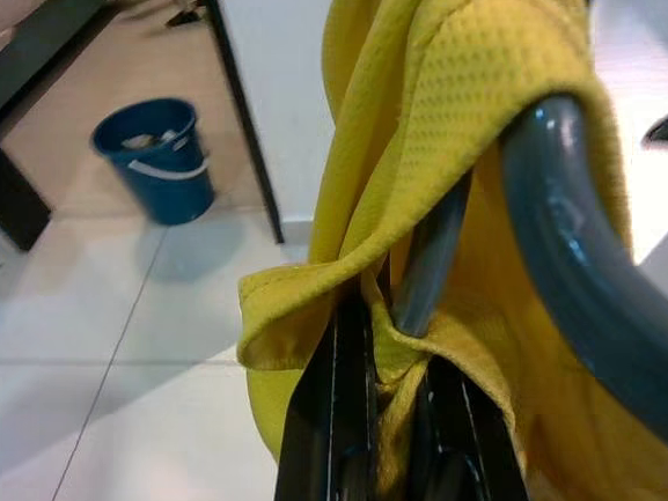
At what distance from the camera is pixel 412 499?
0.240ft

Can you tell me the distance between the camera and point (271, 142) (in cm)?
102.8

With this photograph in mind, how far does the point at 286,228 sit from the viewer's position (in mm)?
1188

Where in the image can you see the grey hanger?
(580,249)

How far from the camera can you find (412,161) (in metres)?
0.063

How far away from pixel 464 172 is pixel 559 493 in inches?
3.18

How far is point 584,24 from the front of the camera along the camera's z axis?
0.061m

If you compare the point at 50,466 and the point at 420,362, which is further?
the point at 50,466

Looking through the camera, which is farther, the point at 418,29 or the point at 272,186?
the point at 272,186

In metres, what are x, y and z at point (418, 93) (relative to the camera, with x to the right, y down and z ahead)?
(0.011, -0.021, 0.061)

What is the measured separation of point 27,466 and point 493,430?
113.5 cm

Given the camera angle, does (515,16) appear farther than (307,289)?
No

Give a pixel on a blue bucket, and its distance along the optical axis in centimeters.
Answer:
(155, 155), 113.2 centimeters

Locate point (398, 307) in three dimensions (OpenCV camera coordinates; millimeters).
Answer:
(10, 9, 75)

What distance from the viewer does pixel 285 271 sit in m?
0.104

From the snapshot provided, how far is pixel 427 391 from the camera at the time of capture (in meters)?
0.071

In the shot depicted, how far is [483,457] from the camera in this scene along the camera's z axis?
0.063m

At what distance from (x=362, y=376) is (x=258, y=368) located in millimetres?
35
